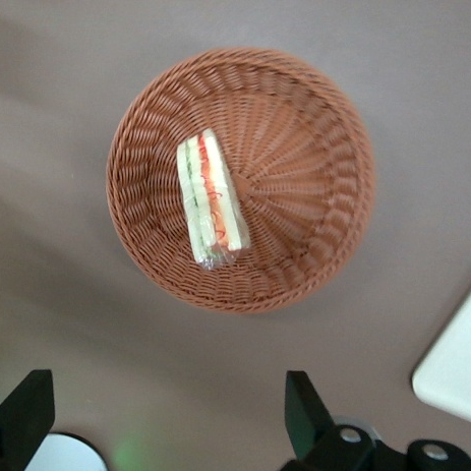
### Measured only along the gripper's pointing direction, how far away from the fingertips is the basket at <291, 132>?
The forward offset of the basket at <291, 132> from the gripper's fingertips along the approach axis is 31 centimeters.

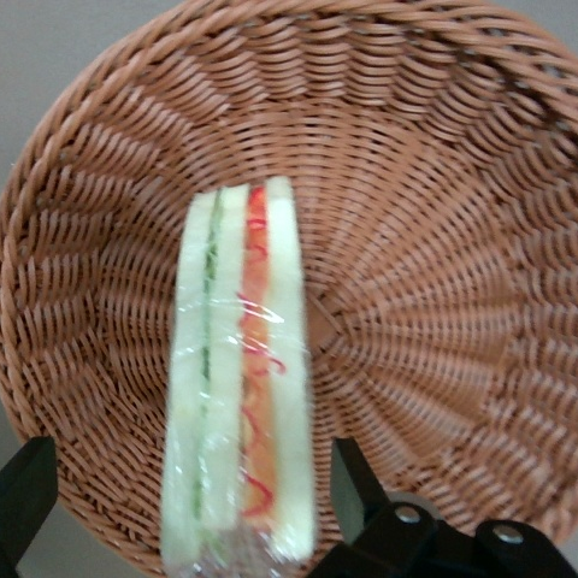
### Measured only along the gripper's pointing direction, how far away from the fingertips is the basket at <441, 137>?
The forward offset of the basket at <441, 137> from the gripper's fingertips along the approach axis is 7 centimeters.

